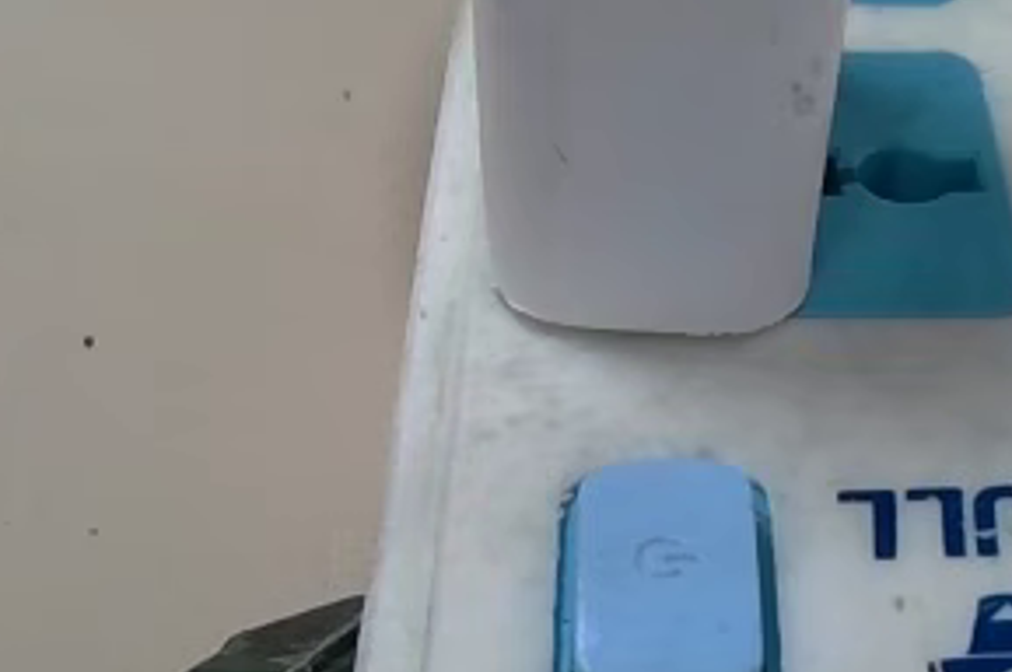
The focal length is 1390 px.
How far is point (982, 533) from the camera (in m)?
0.085
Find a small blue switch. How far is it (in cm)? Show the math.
Location: (663, 628)
Edges: (569, 600), (761, 600)
Apparent size = 761 - 569 = 192 px
True size: about 1.1 cm
Distance = focal length * true size / apparent size = 1390 * 1.1 / 192 = 8.0 cm
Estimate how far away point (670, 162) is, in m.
0.086
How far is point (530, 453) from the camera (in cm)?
8.9
